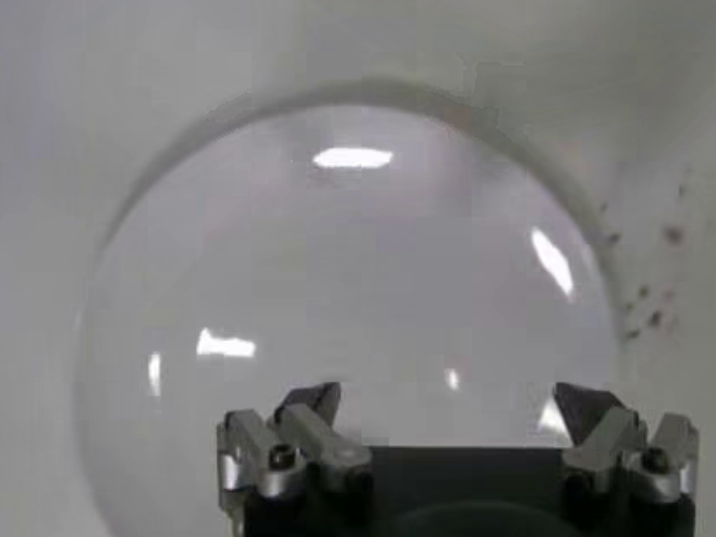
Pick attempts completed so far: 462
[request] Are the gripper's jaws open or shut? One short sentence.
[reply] The gripper's jaws are open.
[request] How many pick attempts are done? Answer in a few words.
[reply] 462 pick attempts
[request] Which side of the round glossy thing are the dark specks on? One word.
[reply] Right
[request] How far does the camera sit from the spot at [689, 49]? Round it.
[reply] Around 34 cm.
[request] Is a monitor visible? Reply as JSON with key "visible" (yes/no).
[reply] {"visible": "no"}
